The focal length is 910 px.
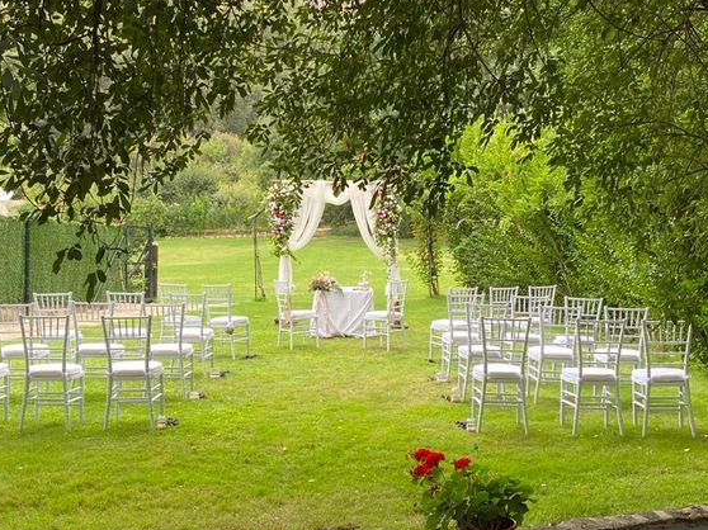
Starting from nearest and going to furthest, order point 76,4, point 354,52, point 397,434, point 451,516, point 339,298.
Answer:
1. point 76,4
2. point 451,516
3. point 354,52
4. point 397,434
5. point 339,298

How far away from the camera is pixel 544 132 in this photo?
9445 mm

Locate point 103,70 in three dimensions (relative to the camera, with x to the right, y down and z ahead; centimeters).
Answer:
(-83, -65, 300)

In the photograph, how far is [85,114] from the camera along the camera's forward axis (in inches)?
107

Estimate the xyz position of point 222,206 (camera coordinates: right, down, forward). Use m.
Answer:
(-4.75, -2.13, 32.70)

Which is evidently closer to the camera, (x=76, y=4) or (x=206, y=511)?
(x=76, y=4)

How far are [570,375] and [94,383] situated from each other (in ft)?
16.2

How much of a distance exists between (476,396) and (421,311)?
26.0 ft

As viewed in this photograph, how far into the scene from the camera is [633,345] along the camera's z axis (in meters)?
9.04

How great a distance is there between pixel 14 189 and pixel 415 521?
3249mm

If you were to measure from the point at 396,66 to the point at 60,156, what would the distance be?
198 centimetres

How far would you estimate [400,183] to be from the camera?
433 centimetres

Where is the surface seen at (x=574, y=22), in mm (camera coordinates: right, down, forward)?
(1602, -1769, 6595)

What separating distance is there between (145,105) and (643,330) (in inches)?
198

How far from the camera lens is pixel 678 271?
310 inches

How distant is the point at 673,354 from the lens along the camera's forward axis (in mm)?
6685

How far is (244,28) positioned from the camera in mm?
4425

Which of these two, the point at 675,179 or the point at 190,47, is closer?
the point at 190,47

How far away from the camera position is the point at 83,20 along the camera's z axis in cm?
302

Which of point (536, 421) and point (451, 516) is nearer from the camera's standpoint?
point (451, 516)

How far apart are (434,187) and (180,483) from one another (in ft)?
9.17

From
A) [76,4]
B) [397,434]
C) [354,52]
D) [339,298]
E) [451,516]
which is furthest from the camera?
[339,298]

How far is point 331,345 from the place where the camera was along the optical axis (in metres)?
12.1
